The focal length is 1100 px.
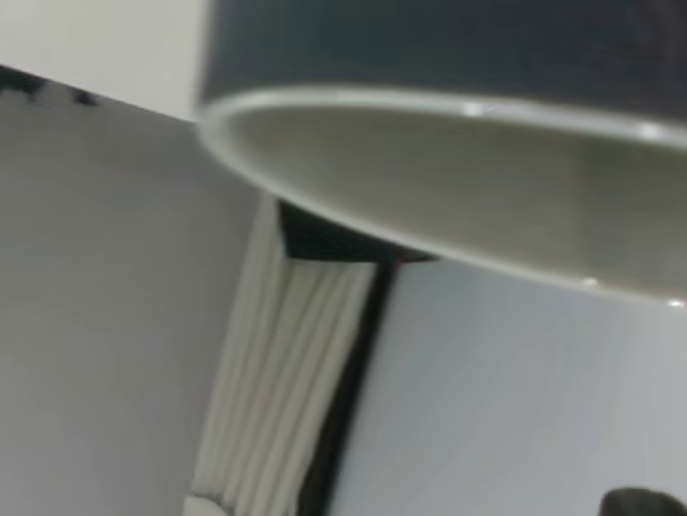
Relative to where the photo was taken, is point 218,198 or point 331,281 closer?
point 331,281

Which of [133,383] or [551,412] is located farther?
[133,383]

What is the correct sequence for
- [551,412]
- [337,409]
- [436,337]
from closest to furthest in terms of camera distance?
[551,412]
[436,337]
[337,409]

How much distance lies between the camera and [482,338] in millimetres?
859

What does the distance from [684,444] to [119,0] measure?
1.184 feet

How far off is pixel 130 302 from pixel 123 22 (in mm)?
813

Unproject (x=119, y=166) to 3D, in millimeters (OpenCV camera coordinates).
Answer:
(-258, -106, 1267)

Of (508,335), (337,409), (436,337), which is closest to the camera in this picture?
(508,335)

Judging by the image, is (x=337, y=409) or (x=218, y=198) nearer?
(x=337, y=409)

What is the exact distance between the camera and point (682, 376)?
60.2 centimetres

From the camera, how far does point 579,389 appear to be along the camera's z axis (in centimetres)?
69.7

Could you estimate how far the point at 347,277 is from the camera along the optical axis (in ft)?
3.672

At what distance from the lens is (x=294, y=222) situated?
114.1 cm

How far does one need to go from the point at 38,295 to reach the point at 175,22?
2.673 feet

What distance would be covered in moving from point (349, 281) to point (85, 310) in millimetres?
329

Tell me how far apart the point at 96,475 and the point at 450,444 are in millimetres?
544

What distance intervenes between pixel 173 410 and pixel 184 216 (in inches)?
9.07

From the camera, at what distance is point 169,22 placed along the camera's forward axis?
47.1cm

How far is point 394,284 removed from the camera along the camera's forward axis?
42.91 inches

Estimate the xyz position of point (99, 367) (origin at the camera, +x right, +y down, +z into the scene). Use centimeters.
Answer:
(-28.0, 12.6, 124.9)

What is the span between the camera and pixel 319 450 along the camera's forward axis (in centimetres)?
110.0

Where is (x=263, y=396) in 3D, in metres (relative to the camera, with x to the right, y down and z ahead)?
(-0.084, 0.146, 1.152)

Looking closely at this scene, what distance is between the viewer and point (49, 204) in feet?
4.044
